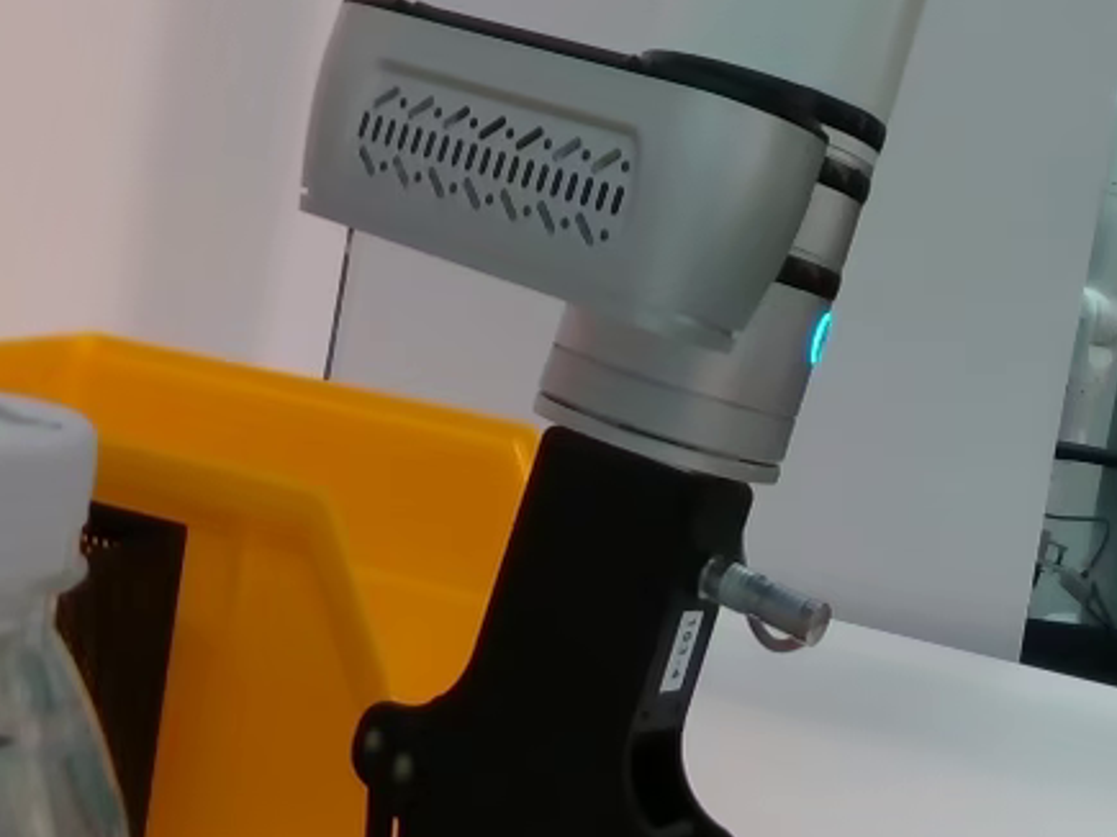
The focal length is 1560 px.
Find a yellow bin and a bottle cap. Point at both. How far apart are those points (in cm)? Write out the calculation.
Yellow bin: at (324, 522), depth: about 41.2 cm
Bottle cap: at (34, 442), depth: about 18.4 cm
Difference across the image: about 6.0 cm
Depth difference = 41.2 - 18.4 = 22.8 cm
Total distance = sqrt(difference across the image^2 + depth difference^2) = sqrt(6.0^2 + 22.8^2) = 23.6 cm
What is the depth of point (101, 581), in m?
0.368
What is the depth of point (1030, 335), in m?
0.804
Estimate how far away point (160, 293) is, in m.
0.728
